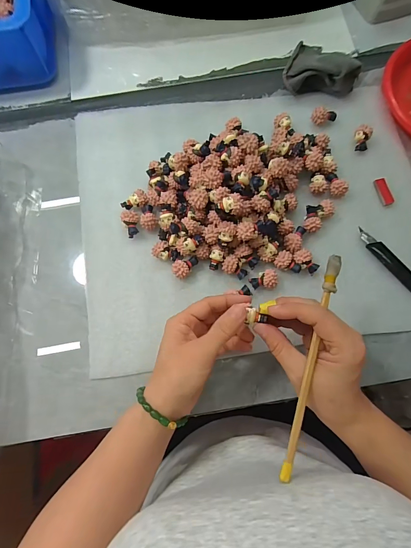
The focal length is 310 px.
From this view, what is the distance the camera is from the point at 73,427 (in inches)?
12.75

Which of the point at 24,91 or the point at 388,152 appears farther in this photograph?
the point at 24,91

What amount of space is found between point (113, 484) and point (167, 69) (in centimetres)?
49.2

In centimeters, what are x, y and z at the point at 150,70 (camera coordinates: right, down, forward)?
(-7.7, -28.3, 43.7)

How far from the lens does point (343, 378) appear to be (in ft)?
0.817

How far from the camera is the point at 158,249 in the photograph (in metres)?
0.345

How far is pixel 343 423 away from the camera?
26.0 cm

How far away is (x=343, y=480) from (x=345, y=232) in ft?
0.804

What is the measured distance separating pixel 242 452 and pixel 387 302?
22.1 cm

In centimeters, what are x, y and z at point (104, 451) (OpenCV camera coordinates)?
(-8.5, 14.9, 26.4)

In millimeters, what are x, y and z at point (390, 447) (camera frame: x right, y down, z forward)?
(153, 144, 259)

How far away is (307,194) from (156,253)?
195 millimetres

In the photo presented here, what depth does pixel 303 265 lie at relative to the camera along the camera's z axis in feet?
1.124

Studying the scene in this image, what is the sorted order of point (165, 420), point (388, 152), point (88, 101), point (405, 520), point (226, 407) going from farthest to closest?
point (88, 101) > point (388, 152) > point (226, 407) > point (165, 420) > point (405, 520)

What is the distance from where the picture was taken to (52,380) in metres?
0.335

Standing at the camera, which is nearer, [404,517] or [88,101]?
[404,517]

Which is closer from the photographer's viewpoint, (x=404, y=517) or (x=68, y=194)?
(x=404, y=517)

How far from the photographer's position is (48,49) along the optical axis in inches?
17.34

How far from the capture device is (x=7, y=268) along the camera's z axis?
0.367 metres

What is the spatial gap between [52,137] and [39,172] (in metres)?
0.054

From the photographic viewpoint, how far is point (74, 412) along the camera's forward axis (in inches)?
12.83

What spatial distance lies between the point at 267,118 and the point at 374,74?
16.3 cm

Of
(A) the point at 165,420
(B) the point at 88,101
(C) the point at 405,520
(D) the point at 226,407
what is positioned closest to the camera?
(C) the point at 405,520
